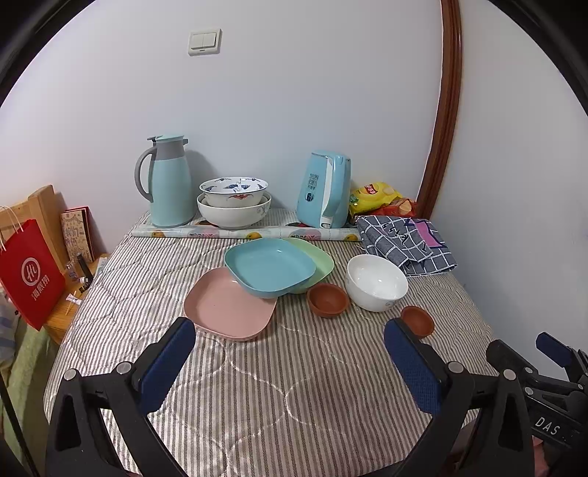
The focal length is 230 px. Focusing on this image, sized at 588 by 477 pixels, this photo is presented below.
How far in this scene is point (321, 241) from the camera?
0.57m

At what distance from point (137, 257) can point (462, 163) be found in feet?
3.24

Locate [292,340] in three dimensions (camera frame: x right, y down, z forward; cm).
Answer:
(0.3, 12.9, 32.8)

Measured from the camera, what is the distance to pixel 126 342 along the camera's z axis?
0.27 meters

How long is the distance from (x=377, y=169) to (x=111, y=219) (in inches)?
37.67

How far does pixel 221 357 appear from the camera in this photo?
287 mm

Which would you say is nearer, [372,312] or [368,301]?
[368,301]

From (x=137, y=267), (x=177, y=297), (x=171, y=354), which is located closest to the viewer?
(x=171, y=354)

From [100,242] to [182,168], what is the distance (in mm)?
527

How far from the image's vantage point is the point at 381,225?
548mm

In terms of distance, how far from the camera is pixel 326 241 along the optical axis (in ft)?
1.87

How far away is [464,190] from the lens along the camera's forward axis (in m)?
0.56

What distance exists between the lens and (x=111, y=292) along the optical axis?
1.112 ft

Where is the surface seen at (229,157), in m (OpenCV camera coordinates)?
(-0.178, -0.286, 0.602)

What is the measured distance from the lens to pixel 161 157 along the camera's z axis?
1.471 ft

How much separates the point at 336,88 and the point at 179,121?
46.4 cm
